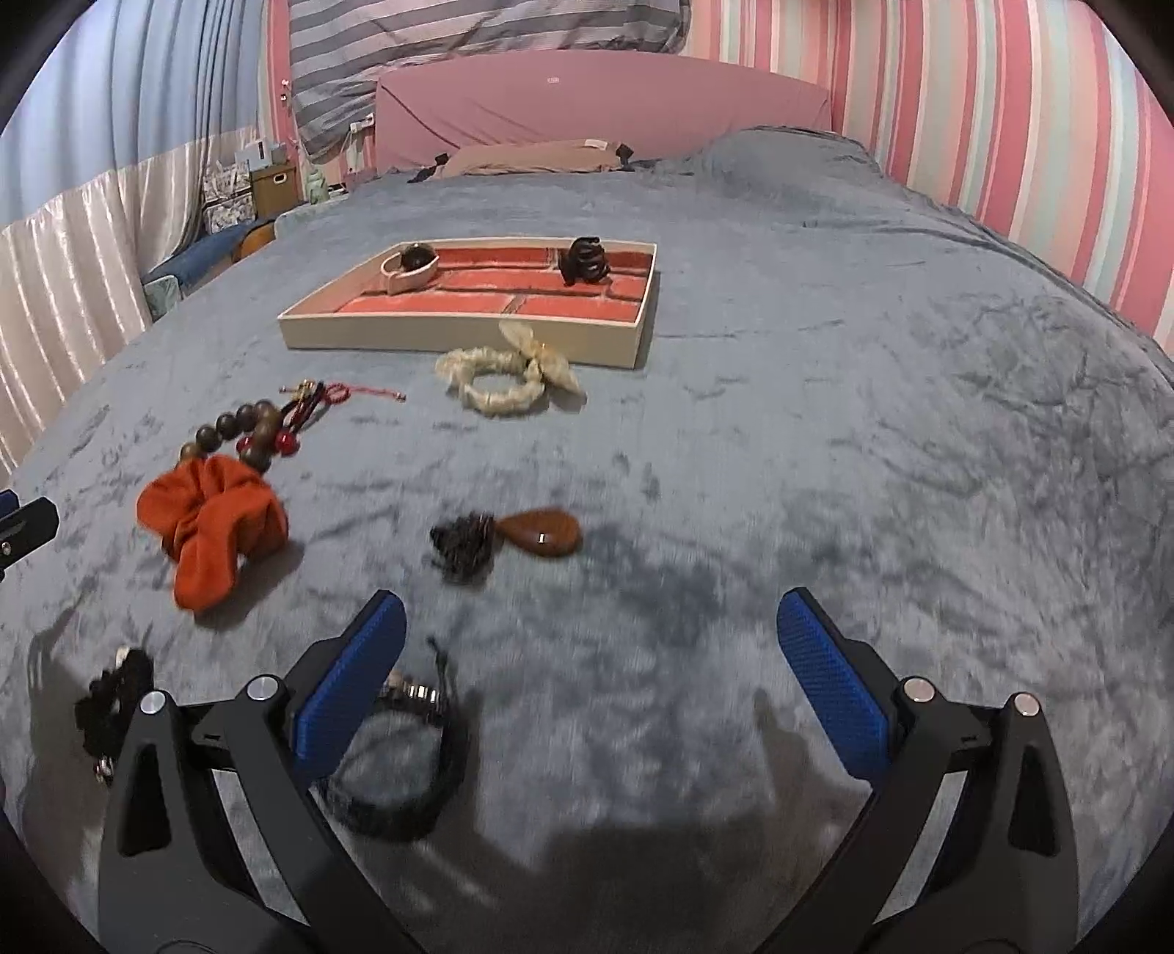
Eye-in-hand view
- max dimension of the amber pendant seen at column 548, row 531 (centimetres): 4
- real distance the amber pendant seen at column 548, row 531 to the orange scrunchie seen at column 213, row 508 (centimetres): 15
